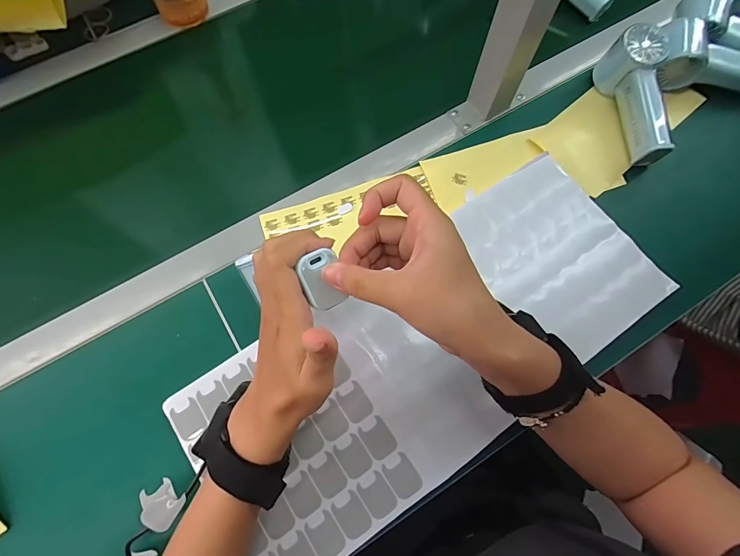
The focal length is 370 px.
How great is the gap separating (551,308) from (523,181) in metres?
0.146

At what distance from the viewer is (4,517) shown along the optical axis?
32.6cm

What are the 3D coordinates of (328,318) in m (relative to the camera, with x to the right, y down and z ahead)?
(-0.039, 0.039, 0.352)

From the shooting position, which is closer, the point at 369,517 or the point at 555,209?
the point at 369,517

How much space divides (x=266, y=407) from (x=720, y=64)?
0.726m

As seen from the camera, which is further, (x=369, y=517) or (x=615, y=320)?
(x=615, y=320)

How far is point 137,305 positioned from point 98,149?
68.8 cm

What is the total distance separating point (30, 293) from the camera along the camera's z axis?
94.9 cm

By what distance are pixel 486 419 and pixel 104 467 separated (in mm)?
363

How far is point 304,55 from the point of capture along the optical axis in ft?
2.797

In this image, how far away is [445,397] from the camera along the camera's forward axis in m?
0.337

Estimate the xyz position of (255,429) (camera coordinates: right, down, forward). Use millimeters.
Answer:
(-79, 105, 257)

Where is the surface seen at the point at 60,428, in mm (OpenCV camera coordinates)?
(-295, 143, 353)

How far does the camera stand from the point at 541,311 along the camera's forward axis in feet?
1.214

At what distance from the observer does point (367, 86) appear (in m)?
0.821

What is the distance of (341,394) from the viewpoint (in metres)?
0.342

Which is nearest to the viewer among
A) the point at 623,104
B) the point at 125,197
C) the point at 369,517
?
the point at 369,517

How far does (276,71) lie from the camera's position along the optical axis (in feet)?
3.032

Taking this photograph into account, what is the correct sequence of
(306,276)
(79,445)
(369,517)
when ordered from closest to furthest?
(306,276)
(369,517)
(79,445)

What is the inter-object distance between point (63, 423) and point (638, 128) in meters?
0.674

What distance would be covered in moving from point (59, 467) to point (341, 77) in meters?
0.823

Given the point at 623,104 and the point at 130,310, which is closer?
the point at 130,310

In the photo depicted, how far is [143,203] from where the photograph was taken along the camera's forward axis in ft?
3.218
